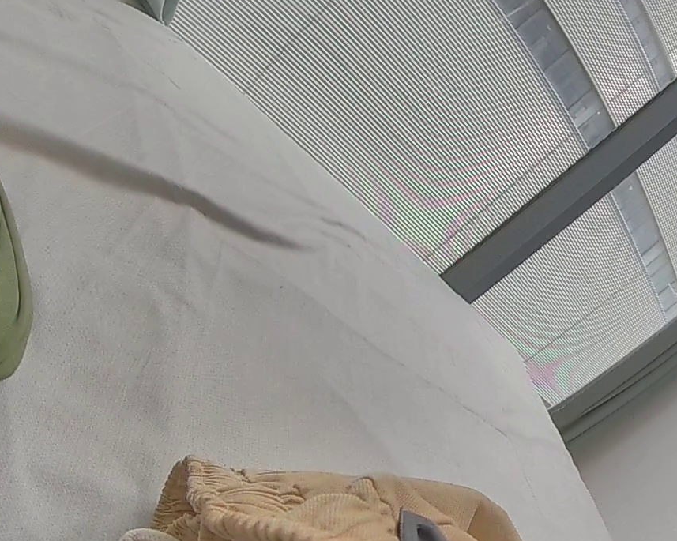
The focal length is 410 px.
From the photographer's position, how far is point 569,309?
1.547 m

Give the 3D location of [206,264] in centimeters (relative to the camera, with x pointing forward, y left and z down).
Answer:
(40.4, 13.2, -0.7)

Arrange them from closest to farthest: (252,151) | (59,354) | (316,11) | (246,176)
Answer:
(59,354) → (246,176) → (252,151) → (316,11)

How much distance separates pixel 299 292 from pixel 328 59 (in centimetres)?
84.2

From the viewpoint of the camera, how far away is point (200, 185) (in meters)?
0.500

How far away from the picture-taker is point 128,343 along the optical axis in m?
0.272

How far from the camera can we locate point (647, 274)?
1.492 metres

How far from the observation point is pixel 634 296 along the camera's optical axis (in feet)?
5.077

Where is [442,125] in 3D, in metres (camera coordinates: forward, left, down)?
(1.226, -0.318, -0.459)

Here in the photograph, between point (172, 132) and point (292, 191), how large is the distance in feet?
0.890

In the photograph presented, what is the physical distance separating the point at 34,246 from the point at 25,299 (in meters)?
0.067

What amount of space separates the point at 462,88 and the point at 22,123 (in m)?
1.160

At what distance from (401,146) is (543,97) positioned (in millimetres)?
511

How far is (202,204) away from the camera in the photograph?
0.474 m

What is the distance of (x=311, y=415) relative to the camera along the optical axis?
1.195 ft

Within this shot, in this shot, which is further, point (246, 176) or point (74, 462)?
point (246, 176)

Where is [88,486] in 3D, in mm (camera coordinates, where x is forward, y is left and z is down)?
(185, 137, 112)

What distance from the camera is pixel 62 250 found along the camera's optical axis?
277 millimetres

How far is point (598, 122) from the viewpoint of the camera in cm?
126.3

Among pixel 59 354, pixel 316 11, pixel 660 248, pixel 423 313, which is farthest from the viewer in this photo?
pixel 660 248

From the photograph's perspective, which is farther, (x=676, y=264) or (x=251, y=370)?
(x=676, y=264)

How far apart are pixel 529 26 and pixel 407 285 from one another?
2.951 feet
